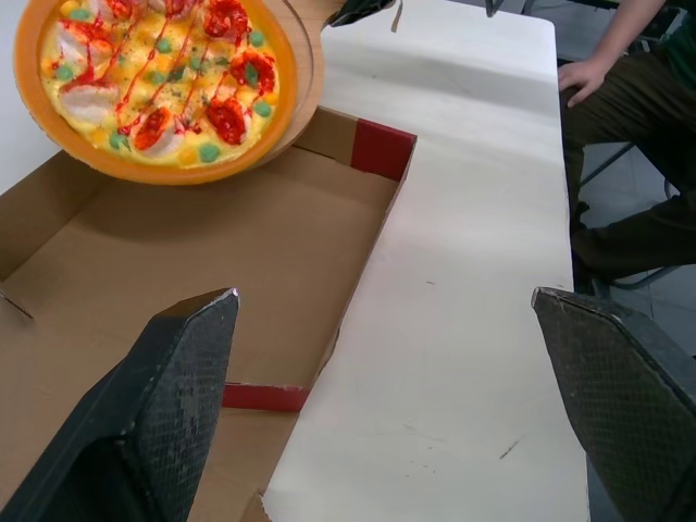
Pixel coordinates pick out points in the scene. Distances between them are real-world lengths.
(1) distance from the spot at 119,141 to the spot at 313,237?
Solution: 14 cm
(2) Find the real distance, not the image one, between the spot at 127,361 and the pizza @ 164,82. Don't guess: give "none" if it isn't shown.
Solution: 25 cm
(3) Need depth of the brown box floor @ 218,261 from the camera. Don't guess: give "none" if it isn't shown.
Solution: 29 cm
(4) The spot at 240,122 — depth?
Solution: 28 cm
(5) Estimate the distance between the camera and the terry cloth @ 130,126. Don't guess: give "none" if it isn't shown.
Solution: none
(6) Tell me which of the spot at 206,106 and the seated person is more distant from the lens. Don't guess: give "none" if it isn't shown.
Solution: The seated person
